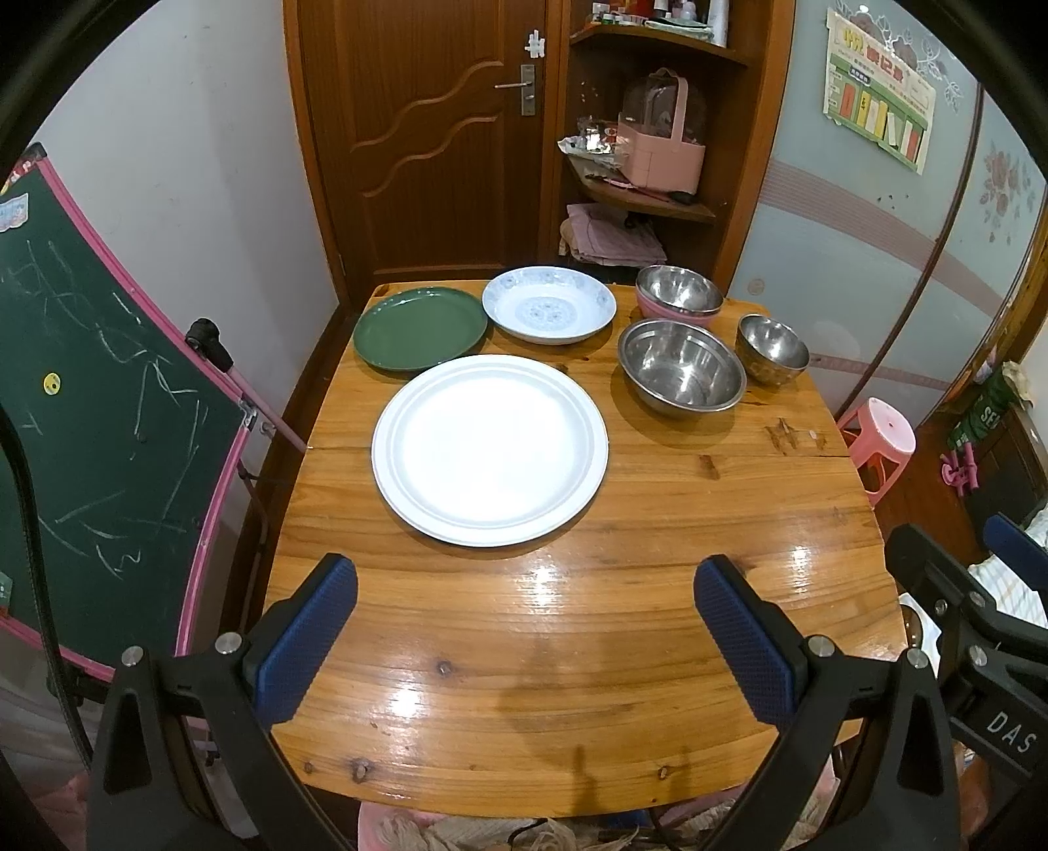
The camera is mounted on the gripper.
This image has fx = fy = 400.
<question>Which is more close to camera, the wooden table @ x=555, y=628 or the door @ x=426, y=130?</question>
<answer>wooden table</answer>
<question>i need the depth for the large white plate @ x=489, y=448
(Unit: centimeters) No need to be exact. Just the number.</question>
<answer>39</answer>
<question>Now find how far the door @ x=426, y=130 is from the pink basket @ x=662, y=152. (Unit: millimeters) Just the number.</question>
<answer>805</answer>
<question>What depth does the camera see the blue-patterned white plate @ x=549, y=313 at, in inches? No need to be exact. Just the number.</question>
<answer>20</answer>
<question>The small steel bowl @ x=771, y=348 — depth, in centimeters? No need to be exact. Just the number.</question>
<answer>46</answer>
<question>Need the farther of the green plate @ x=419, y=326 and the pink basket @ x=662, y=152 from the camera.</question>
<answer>pink basket</answer>
